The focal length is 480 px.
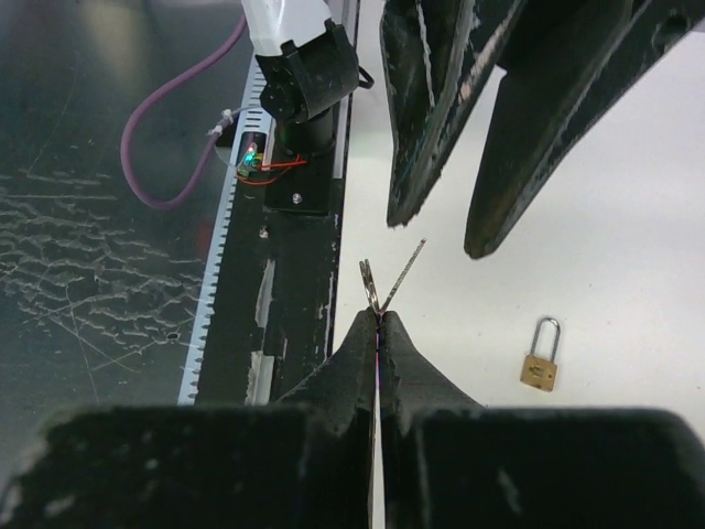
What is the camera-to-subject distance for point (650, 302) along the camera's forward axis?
1.590 ft

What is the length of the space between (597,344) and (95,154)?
0.575 m

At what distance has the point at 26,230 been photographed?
501 mm

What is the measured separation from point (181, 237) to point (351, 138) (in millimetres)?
225

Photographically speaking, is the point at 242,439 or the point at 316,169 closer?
the point at 242,439

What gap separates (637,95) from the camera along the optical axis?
0.618 m

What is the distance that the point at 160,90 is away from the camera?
581 millimetres

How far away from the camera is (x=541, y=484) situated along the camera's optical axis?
30 mm

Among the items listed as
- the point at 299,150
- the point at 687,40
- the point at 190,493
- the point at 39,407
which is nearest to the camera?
the point at 190,493

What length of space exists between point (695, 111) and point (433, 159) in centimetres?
67.1

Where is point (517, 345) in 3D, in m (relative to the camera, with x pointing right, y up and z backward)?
(0.164, -0.080, -0.461)

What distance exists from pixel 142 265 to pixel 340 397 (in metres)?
0.454

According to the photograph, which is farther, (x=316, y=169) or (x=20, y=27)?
(x=20, y=27)

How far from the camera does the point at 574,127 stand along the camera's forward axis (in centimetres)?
13.1

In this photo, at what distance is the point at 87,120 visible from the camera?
56.6cm

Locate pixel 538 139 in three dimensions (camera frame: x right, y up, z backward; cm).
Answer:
(5.4, 3.6, -13.5)

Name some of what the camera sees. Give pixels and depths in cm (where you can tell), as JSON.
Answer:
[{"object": "wire ring", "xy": [404, 274]}, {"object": "closed shackle", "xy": [541, 365], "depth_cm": 44.2}]

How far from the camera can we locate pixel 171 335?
0.454m
